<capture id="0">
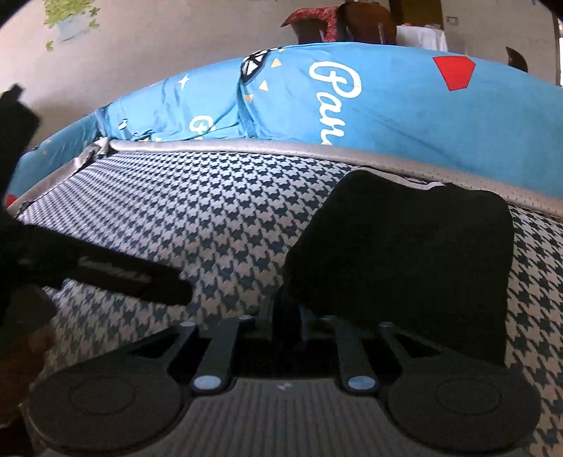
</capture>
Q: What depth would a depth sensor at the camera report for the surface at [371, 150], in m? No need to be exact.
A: ~0.34 metres.
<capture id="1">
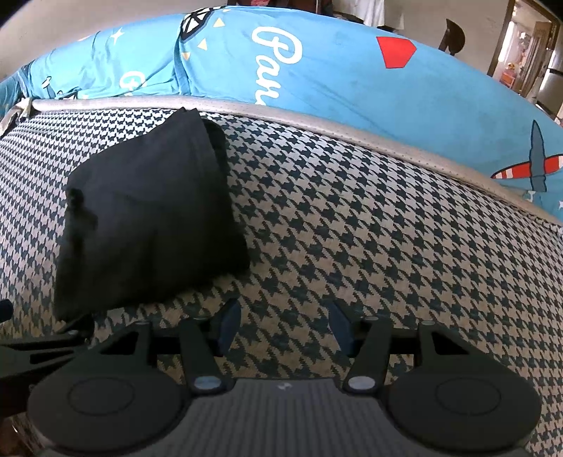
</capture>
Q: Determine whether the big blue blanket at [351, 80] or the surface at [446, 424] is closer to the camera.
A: The surface at [446, 424].
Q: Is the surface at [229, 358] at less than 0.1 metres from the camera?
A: Nope.
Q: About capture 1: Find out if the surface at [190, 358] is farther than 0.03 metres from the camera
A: Yep.
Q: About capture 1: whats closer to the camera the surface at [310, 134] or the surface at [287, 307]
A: The surface at [287, 307].
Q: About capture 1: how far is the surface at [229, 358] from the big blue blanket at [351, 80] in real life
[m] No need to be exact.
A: ~0.38 metres.
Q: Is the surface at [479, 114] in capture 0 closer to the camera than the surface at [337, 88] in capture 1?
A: Yep.
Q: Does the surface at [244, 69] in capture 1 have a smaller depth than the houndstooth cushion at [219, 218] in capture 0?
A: Nope.
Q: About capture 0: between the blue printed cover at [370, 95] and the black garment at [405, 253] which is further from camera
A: The blue printed cover.
